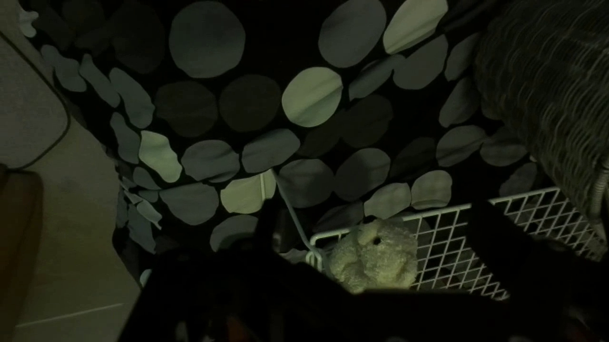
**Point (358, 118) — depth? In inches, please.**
about 19.5 in

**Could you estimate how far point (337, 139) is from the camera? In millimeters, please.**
about 502 mm

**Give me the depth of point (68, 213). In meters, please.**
about 1.398 m

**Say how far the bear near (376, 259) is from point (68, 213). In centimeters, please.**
about 146.3 cm

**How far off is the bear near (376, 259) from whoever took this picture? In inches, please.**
about 14.0 in

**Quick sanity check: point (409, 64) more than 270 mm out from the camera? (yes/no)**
yes

